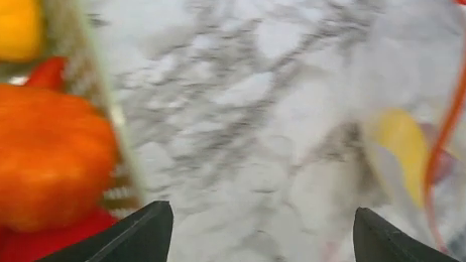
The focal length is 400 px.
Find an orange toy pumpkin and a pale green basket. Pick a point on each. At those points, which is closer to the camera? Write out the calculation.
Orange toy pumpkin: at (34, 148), depth ≈ 18.8 cm
Pale green basket: at (70, 39), depth ≈ 24.6 cm
Comparison: 18.8 < 24.6
Closer: orange toy pumpkin
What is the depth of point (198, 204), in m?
0.348
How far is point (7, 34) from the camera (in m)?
0.226
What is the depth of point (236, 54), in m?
0.385
